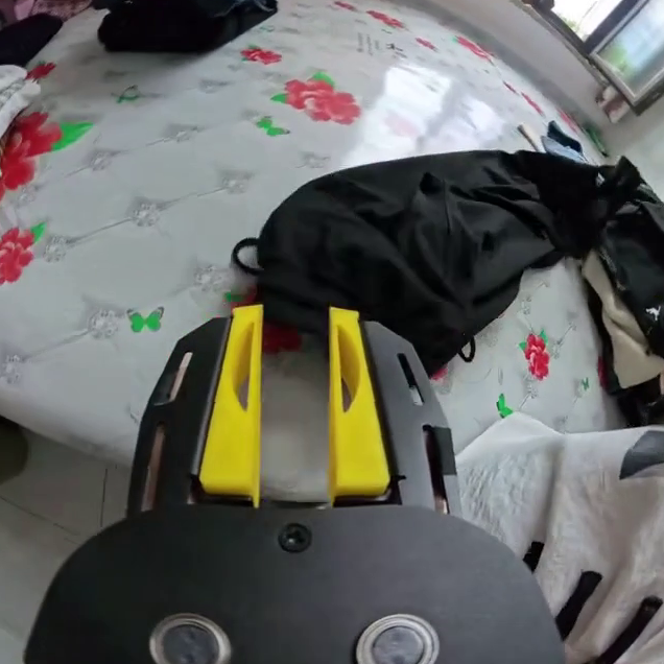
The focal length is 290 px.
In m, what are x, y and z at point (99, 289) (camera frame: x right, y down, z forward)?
(-0.233, -0.039, 0.235)

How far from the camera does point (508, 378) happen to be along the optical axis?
38.9 centimetres

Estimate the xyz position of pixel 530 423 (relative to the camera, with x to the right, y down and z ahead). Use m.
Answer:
(0.291, 0.136, 0.367)

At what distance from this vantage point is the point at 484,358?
37.9 centimetres

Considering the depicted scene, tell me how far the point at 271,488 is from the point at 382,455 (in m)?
0.236

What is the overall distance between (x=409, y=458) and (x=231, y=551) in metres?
0.047

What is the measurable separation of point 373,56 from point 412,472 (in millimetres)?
849

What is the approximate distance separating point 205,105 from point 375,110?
30.7 centimetres

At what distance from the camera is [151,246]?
265 millimetres

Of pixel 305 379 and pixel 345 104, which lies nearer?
pixel 305 379

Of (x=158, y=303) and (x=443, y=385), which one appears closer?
(x=158, y=303)

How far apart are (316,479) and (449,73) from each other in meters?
1.064

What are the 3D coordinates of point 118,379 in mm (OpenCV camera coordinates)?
(-196, 48, 225)

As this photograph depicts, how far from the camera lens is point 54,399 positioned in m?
0.196

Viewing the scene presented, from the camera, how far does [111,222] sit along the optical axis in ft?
0.829

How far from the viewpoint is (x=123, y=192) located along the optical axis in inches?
10.39

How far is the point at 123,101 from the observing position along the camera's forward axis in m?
0.286

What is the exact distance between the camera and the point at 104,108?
10.74 inches

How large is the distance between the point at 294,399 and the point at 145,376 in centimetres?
14.4

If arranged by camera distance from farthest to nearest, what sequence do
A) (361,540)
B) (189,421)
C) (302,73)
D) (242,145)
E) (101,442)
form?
(302,73) → (242,145) → (101,442) → (189,421) → (361,540)

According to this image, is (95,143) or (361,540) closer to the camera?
(361,540)

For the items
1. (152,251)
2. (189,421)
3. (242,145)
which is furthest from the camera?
(242,145)

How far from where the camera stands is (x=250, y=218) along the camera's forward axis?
31.1cm
